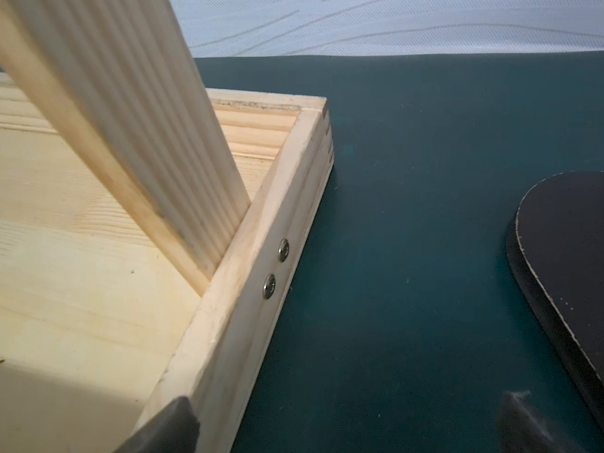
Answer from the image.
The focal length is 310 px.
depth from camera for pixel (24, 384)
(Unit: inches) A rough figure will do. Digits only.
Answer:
7
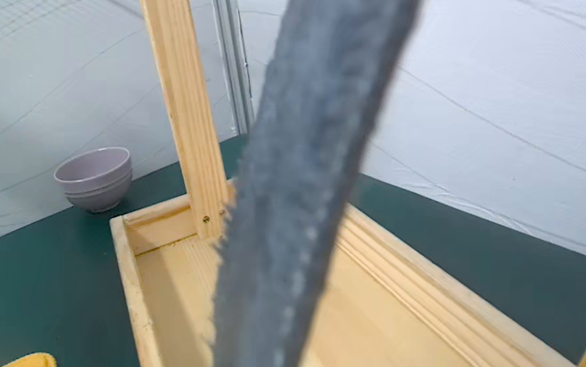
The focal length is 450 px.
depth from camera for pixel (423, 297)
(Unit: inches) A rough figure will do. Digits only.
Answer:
16
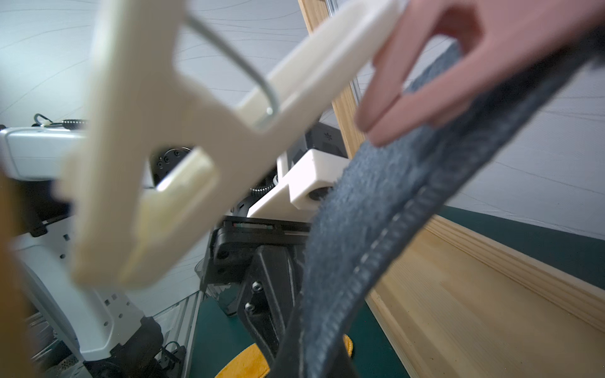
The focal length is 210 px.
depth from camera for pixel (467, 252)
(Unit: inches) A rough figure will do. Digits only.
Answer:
17
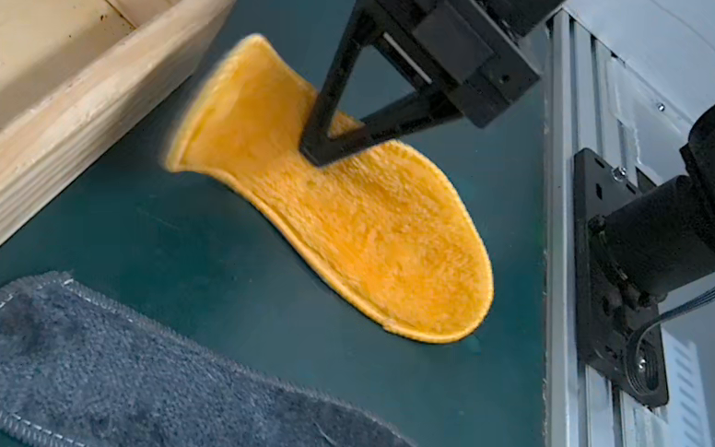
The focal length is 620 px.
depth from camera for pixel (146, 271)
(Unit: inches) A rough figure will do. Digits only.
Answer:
10
